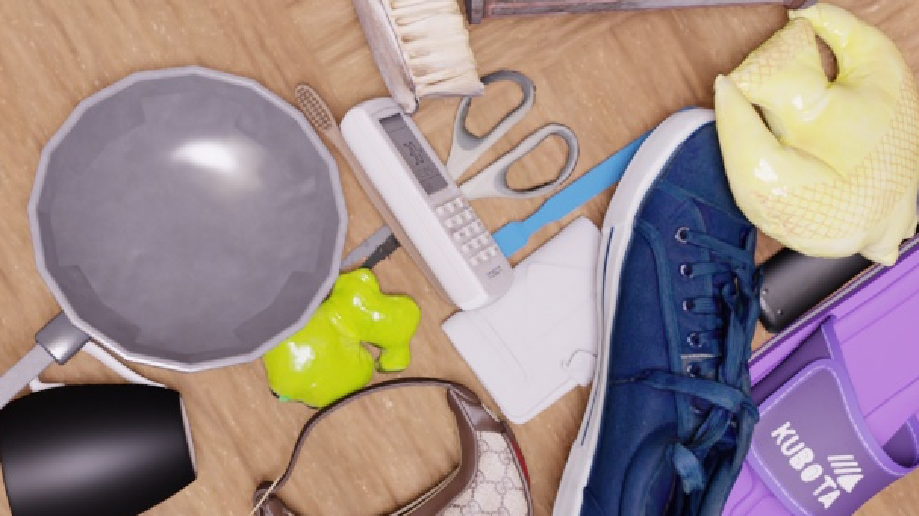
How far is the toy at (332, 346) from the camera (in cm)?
82.9
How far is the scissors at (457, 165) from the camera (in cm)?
84.0
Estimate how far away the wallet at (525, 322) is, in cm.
83.6
